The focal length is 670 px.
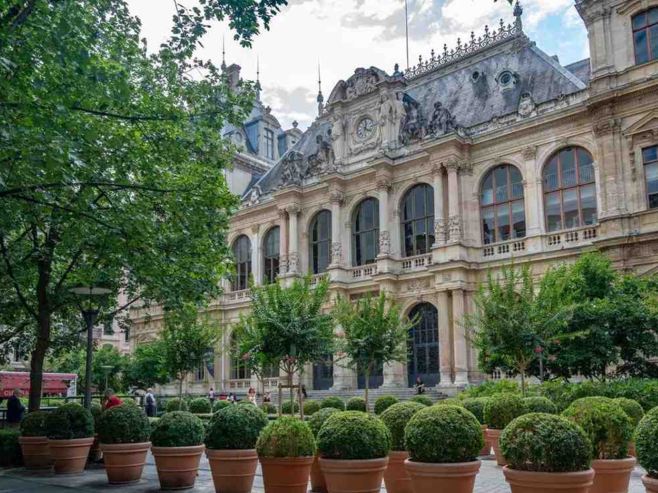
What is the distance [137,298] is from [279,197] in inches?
848

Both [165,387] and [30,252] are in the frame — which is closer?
[30,252]

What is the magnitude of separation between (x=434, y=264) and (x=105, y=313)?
630 inches

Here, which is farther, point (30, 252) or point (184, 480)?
point (30, 252)

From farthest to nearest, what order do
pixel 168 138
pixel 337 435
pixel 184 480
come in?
pixel 168 138 > pixel 184 480 > pixel 337 435

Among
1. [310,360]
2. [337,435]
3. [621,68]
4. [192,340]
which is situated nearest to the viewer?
[337,435]

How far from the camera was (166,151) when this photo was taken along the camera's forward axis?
14.3 metres

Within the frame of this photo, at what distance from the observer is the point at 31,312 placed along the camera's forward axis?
58.1ft

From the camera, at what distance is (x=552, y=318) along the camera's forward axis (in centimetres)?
1631

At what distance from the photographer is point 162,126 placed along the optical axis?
1510 cm

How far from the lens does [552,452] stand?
751cm

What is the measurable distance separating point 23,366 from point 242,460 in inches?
2211

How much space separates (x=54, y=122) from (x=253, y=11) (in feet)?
12.1

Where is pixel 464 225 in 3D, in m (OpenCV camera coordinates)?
(6.53, -1.01, 31.95)

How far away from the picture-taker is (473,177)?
32.5 metres

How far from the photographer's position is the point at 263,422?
37.9 ft

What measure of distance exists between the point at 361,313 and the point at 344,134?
17.3 m

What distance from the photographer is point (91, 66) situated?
442 inches

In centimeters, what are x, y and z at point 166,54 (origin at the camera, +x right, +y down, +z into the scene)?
(-338, -402, 1394)

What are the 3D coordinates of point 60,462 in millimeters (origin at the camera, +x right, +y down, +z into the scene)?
(-5586, 4485, 13904)

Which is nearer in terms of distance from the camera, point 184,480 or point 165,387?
point 184,480

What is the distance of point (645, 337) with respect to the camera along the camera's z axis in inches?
799

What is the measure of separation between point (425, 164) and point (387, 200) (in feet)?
9.38
